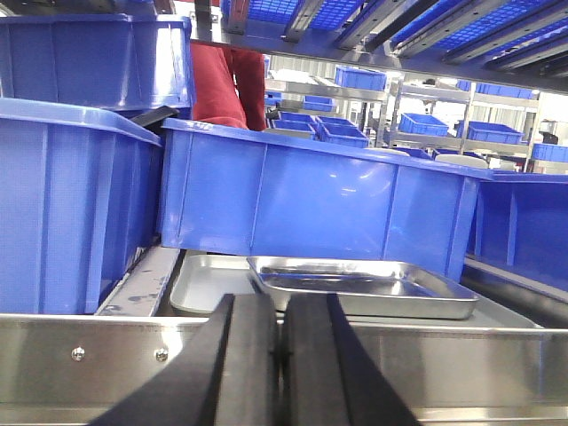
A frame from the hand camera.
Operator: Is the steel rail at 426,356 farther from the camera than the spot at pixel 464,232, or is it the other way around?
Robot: The spot at pixel 464,232.
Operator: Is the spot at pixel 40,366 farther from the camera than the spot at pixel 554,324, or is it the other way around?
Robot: The spot at pixel 554,324.
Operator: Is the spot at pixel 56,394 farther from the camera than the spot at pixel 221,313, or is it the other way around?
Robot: The spot at pixel 56,394.
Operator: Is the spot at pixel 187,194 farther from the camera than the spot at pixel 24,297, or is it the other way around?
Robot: The spot at pixel 187,194.
